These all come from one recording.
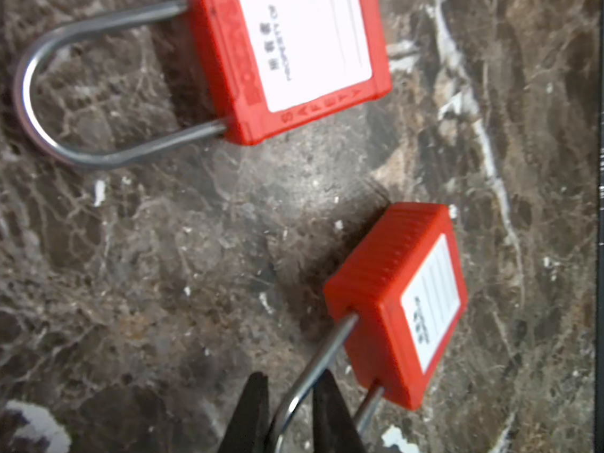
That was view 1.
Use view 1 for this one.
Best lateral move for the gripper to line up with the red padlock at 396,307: right.
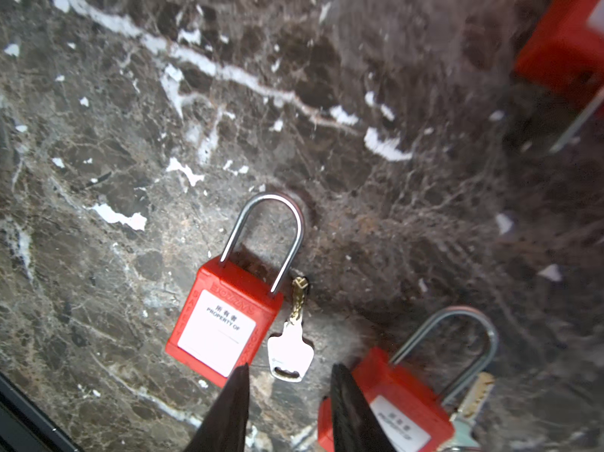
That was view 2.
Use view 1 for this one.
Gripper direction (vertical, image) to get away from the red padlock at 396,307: down.
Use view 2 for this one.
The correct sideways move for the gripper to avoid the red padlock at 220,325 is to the right.
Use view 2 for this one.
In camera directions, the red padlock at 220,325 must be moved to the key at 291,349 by 32 mm to the right, 17 mm down and 18 mm forward.
